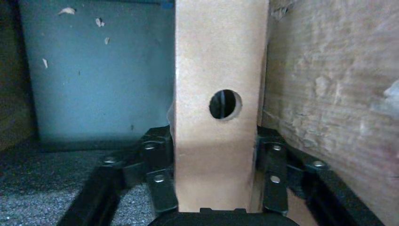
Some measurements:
Q: How far does the camera sit from pixel x=158, y=30? Reply in plain English.
A: Estimated at 24.1 cm.
Q: How long would a straight line from pixel x=158, y=30 to pixel x=26, y=38 be? Reply in plain English.
A: It comes to 14.1 cm.
Q: Give me the direct distance from pixel x=134, y=95 to pixel x=152, y=35. Reply in plain English.
A: About 7.6 cm, straight-line.
Q: How far is pixel x=169, y=21 to pixel x=121, y=135? Reply in plain English.
A: Around 15.4 cm, point to point.
Q: What's the depth of pixel x=169, y=21 in this frame? Reply in plain English.
A: 24.1 cm.
Q: Could you estimate how far pixel x=134, y=95 is from the camera? Reply in plain English.
A: It's about 25.5 cm away.
